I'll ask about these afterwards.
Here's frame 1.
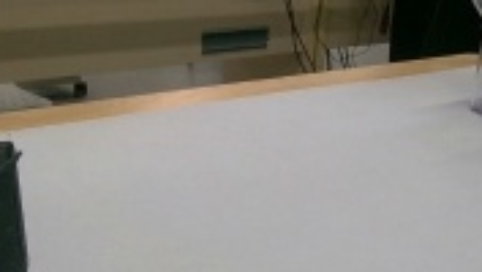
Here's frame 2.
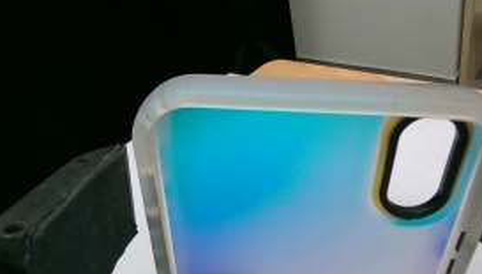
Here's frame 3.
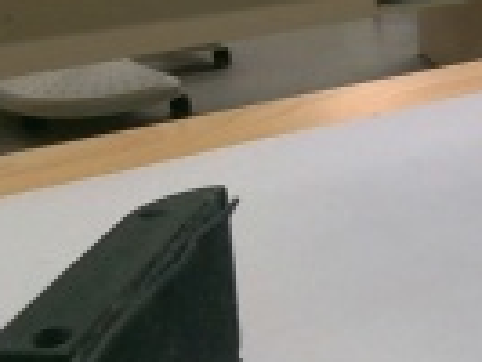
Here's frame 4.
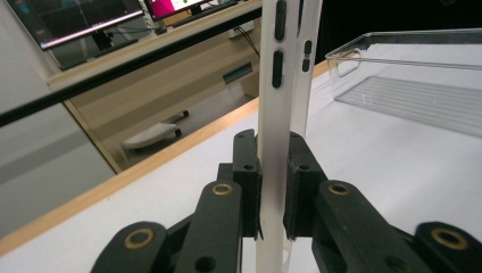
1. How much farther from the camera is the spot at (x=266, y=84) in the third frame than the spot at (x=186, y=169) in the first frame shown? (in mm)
1778
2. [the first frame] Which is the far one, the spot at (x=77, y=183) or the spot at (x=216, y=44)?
spot at (x=216, y=44)
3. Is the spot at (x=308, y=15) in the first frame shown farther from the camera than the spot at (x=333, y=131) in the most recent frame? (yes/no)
Yes
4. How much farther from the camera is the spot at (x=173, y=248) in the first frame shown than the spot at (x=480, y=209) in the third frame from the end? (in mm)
234
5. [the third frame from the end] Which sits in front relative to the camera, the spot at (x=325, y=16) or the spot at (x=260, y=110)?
spot at (x=260, y=110)
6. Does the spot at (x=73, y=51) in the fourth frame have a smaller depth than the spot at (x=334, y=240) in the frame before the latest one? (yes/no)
No
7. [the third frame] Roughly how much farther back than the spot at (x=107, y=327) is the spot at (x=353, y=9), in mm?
1458
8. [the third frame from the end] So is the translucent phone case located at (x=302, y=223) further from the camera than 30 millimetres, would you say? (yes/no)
Yes
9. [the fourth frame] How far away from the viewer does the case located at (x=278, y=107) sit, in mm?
69
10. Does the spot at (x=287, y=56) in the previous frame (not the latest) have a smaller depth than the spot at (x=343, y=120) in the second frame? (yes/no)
No
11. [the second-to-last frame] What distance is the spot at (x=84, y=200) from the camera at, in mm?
398
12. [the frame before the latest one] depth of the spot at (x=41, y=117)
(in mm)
1960
